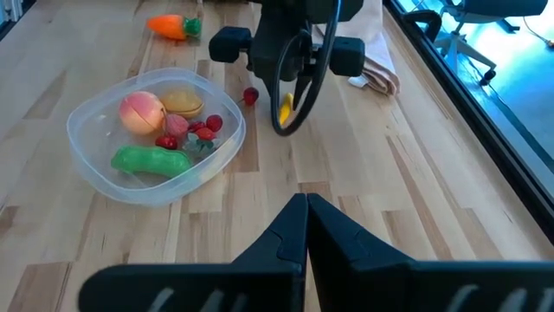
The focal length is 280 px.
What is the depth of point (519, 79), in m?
2.028
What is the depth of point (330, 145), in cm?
36.9
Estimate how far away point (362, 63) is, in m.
0.319
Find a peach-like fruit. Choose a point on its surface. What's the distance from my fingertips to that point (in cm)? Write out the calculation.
Where the fingertips would meet: at (309, 206), depth ~ 10.9 cm
Peach-like fruit: at (140, 111), depth ~ 31.5 cm
Forward = object depth - fingertip depth = 31.5 - 10.9 = 20.6 cm
Right of the fingertips ~ -16.9 cm
Down from the fingertips ~ -7.1 cm
Straight-line distance = sqrt(forward**2 + right**2 + down**2) = sqrt(20.6**2 + (-16.9)**2 + (-7.1)**2) = 27.6 cm
